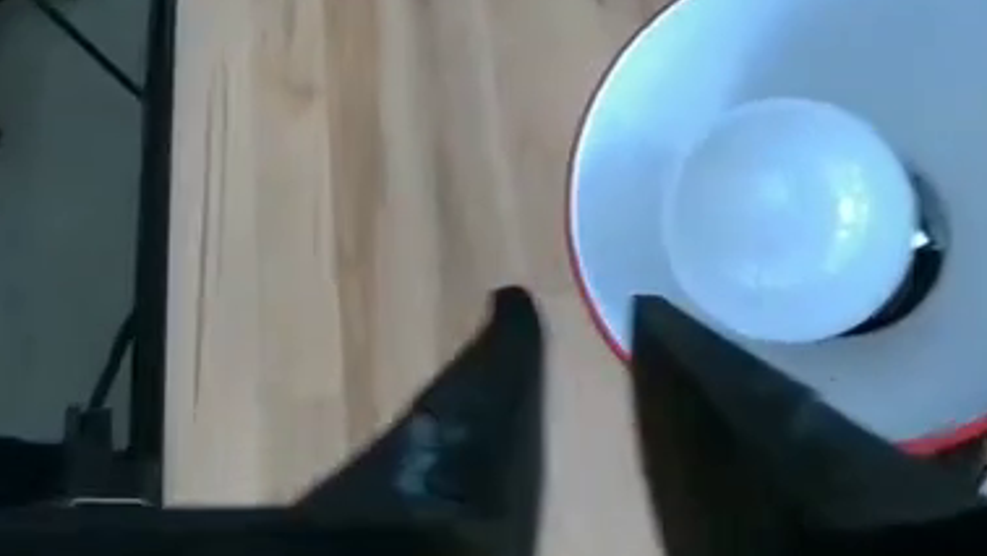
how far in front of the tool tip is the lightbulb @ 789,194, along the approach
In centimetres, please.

8 cm.

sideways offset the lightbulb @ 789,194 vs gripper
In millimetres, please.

Roughly 51 mm right.

